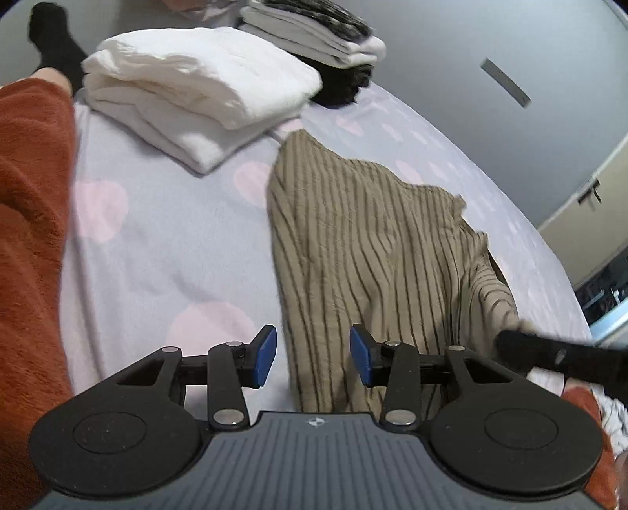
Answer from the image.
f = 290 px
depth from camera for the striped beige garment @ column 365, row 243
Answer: 29.6 cm
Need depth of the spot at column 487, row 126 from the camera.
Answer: 157.0 cm
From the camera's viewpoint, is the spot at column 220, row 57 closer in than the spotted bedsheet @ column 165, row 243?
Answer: No
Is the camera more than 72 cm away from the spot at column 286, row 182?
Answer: No
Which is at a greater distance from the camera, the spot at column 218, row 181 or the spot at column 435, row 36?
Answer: The spot at column 435, row 36
